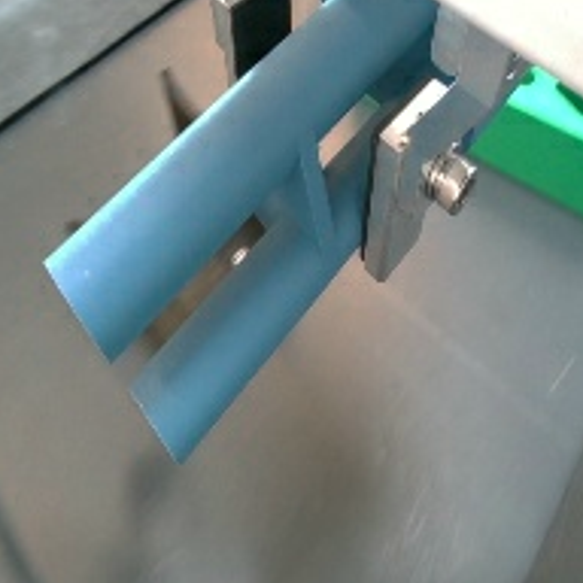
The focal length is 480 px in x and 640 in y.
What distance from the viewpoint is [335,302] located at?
0.336 m

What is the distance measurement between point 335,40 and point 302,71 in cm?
1.0

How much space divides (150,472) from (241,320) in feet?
0.683

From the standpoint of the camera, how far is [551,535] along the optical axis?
0.249 m

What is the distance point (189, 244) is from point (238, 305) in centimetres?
2.3

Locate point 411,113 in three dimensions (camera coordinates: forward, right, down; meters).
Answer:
(0.102, 0.026, -0.029)

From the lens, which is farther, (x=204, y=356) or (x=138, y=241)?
(x=204, y=356)

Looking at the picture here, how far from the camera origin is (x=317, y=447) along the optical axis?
0.290 meters

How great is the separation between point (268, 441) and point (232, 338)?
0.193 m

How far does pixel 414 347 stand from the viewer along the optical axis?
0.316m

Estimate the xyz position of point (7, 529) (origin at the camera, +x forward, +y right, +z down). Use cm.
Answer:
(28.2, -16.7, 10.5)

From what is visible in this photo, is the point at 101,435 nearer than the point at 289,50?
No

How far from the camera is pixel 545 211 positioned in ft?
1.178

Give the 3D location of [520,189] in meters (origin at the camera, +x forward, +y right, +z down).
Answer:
(0.370, 0.182, -0.061)

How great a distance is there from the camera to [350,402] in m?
0.302

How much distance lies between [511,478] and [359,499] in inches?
3.48

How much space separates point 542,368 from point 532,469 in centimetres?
5.3

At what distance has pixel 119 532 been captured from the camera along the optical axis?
276 mm

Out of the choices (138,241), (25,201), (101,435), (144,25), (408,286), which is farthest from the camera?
(144,25)

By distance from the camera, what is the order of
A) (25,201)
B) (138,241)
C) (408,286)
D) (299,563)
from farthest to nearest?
(25,201) > (408,286) > (299,563) > (138,241)

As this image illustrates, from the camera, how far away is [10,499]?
11.39 inches

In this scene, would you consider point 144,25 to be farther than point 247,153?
Yes

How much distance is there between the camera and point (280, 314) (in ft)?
0.383
